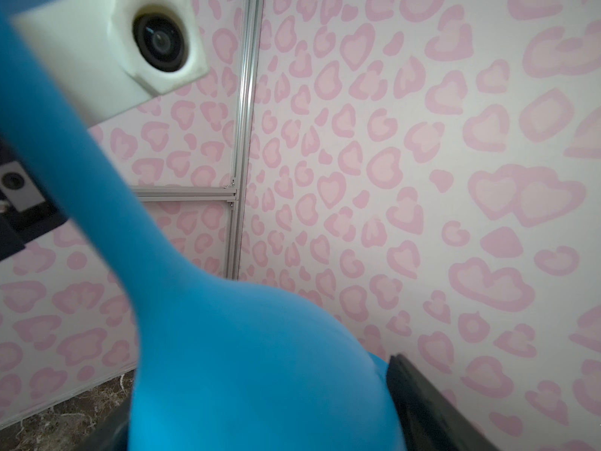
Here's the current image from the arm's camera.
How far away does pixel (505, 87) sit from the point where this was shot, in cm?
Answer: 38.4 centimetres
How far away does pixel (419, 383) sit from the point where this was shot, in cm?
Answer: 7.6 centimetres
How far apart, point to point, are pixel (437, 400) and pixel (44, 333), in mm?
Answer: 713 millimetres
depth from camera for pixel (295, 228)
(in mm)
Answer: 634 millimetres
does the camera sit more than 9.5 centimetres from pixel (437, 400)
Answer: no
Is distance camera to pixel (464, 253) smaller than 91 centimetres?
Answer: yes
